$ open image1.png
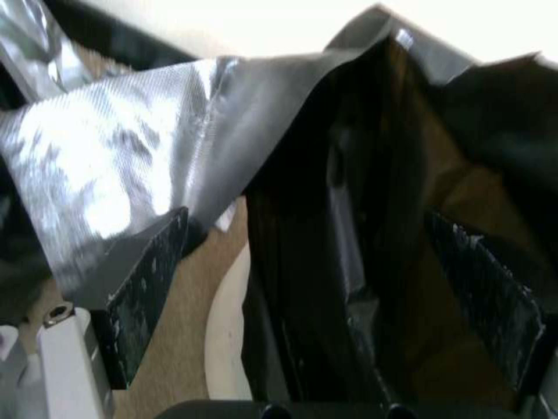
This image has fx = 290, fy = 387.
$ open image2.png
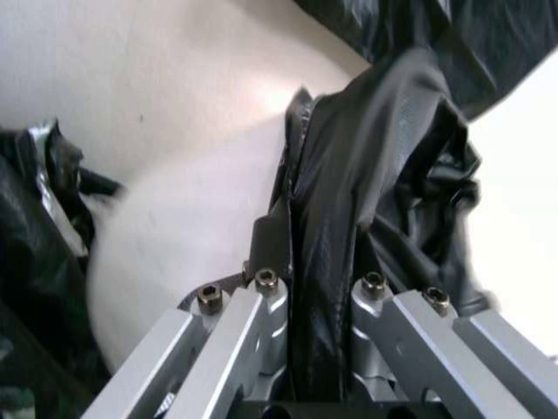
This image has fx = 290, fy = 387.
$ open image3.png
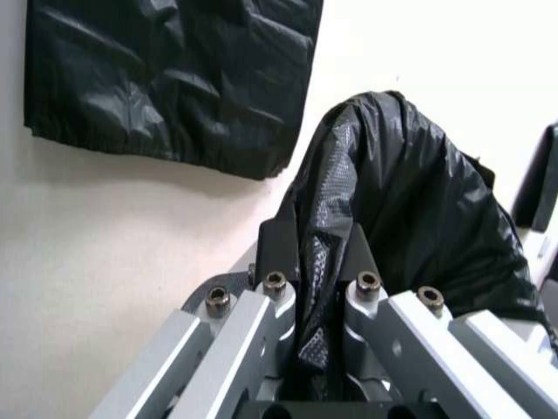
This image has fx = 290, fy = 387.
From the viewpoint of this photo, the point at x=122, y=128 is 12.1 inches away.
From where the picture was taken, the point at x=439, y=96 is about 25.9 inches away.
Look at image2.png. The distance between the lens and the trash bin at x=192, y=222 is 19.8 inches.
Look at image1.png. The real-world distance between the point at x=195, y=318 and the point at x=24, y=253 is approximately 6.5 inches.
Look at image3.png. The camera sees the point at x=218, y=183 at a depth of 17.5 inches.
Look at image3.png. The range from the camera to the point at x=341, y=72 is 19.9 inches.
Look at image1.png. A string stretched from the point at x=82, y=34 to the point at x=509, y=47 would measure 22.5 inches.
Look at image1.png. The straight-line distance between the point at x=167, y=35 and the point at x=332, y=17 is 8.4 inches.
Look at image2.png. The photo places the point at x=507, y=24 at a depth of 11.4 inches.
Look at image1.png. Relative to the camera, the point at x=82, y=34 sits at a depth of 13.8 inches.
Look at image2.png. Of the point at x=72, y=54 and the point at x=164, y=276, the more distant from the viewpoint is the point at x=164, y=276.
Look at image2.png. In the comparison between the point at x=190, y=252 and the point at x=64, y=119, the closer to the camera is the point at x=64, y=119.
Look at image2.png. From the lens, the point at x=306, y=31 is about 13.2 inches away.
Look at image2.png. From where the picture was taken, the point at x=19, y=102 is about 14.4 inches away.
